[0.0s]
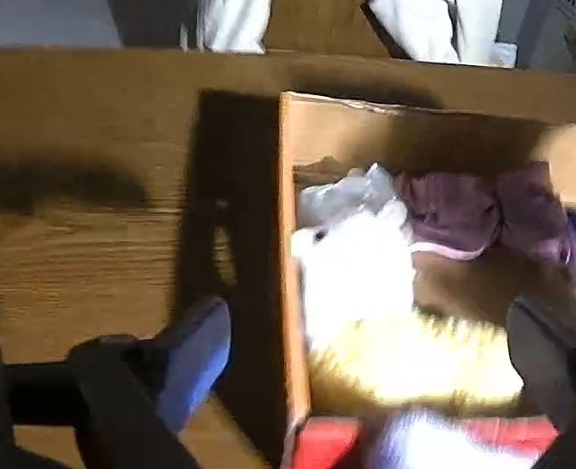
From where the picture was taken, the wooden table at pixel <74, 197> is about 410 mm away.
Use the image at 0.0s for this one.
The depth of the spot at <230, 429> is 310 mm.
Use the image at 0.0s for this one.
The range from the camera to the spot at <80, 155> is 441 mm.
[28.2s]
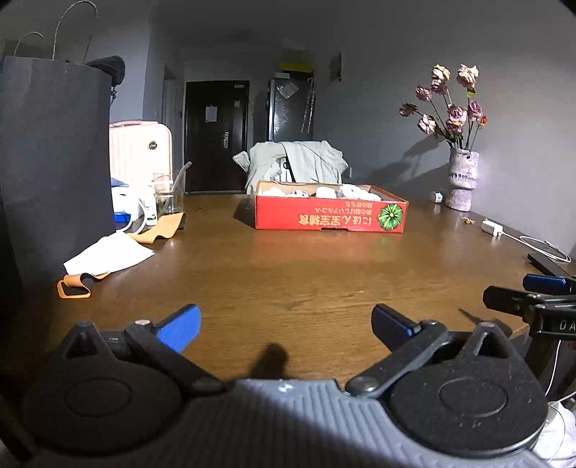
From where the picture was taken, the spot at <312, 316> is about 284 mm away.
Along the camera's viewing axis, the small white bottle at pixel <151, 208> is 547 mm out.
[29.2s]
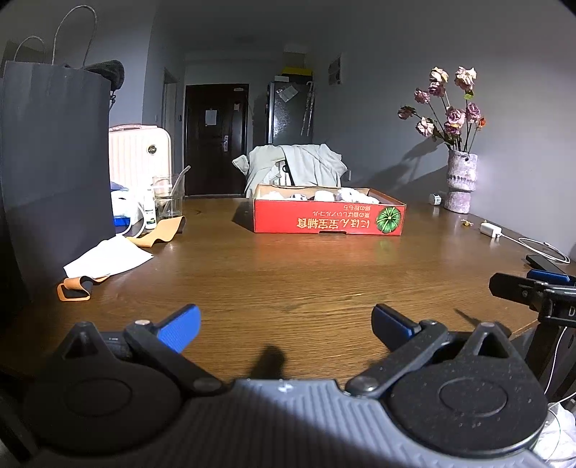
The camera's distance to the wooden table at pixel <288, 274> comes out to 389 mm.
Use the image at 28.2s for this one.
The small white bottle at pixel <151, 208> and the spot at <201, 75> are 4879 mm apart.
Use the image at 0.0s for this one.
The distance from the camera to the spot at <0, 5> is 2151 mm.
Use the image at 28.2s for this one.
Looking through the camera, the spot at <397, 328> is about 105 mm away.
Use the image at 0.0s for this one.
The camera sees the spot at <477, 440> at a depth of 221 mm.
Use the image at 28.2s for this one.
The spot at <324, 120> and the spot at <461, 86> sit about 2075 mm from each other.
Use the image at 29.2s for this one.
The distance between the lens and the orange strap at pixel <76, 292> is 276 mm.
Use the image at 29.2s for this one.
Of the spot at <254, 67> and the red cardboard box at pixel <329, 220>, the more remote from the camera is the spot at <254, 67>.
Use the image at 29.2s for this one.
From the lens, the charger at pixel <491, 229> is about 611 mm away.
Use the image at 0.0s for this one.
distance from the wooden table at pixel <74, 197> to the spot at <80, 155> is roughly 44 mm
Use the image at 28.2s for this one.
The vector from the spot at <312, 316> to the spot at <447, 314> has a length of 171 mm.
